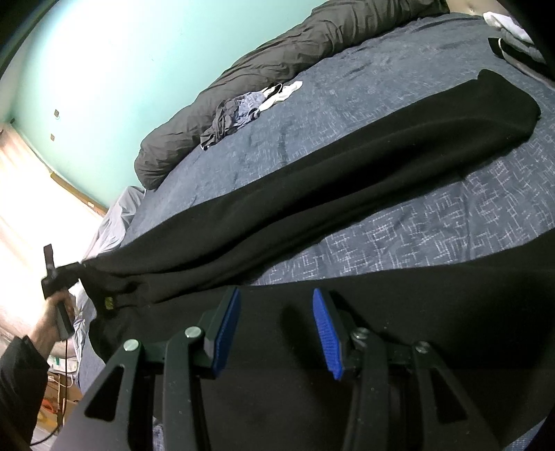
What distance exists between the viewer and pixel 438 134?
0.128 m

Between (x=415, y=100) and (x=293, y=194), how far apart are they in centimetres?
22.8

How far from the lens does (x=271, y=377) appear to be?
12.6cm

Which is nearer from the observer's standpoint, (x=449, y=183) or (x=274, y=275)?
(x=449, y=183)

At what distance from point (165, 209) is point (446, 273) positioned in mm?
715

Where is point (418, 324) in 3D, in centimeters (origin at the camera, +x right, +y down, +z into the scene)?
(7.9, 4.6, 9.5)

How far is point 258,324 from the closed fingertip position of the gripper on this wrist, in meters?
0.045

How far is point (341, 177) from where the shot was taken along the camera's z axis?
169 mm

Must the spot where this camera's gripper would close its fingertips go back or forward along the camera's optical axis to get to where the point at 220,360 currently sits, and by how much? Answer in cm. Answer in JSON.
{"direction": "back", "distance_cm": 5.7}

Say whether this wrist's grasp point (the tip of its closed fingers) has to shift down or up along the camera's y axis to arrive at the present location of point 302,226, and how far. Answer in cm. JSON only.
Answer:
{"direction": "up", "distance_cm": 4.9}

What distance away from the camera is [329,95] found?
359 millimetres

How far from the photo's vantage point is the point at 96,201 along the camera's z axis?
1488 millimetres

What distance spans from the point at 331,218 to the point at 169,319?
0.755ft

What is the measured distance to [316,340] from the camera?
128mm

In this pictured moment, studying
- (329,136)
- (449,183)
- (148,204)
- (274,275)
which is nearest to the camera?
(449,183)

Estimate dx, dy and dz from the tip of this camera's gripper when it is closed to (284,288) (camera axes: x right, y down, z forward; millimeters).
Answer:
(5, 2, 41)

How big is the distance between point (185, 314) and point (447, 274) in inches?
10.20

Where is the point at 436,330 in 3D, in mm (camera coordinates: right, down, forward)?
(87, 49, 85)

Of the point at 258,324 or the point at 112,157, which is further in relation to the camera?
the point at 112,157

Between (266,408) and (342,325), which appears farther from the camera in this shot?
(266,408)

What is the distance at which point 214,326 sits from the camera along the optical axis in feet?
0.277

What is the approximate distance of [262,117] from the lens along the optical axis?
0.539m

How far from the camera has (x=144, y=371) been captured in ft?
0.200

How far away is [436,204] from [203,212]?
24.8 cm

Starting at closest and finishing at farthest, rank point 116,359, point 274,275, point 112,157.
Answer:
point 116,359 → point 274,275 → point 112,157

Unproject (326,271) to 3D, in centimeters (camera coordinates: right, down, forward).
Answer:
(4.0, 2.5, 17.5)

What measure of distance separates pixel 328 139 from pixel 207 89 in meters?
0.883
